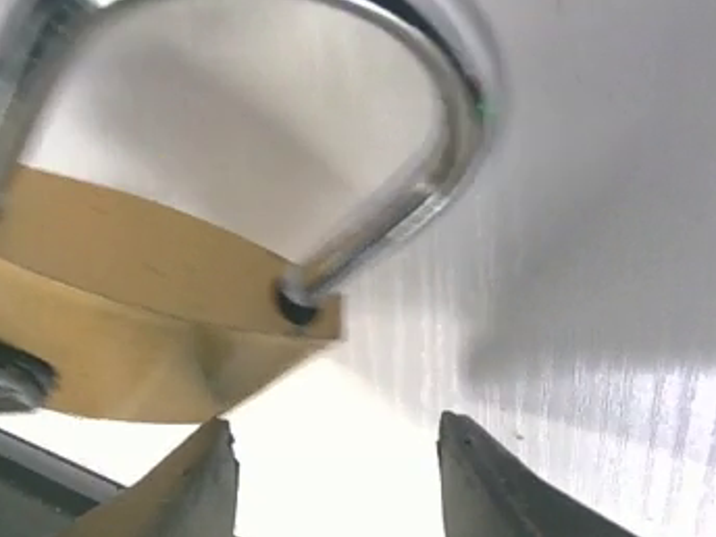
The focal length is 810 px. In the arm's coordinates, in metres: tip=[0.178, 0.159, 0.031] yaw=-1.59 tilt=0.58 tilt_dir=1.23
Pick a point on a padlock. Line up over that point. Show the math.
Padlock: at (94, 315)
Spot straight below the gripper: (393, 363)
Gap right in the image ≈ -0.022 m
Gap up in the image ≈ 0.038 m
Image right, in the arm's axes = (cos(yaw), sin(yaw)) = (cos(-1.59), sin(-1.59)) = (-0.019, -1.000)
Image up, in the arm's axes = (-sin(yaw), cos(yaw)) = (1.000, -0.019)
Move = gap right × image right + gap up × image up = -0.022 × (-0.019, -1.000) + 0.038 × (1.000, -0.019) = (0.038, 0.021) m
New position = tip + move = (0.178, 0.159) + (0.038, 0.021) = (0.216, 0.180) m
Distance to move = √(0.038² + 0.021²) = 0.043 m
Already lined up (within 0.02 m)? 0.043 ≥ 0.02, so no
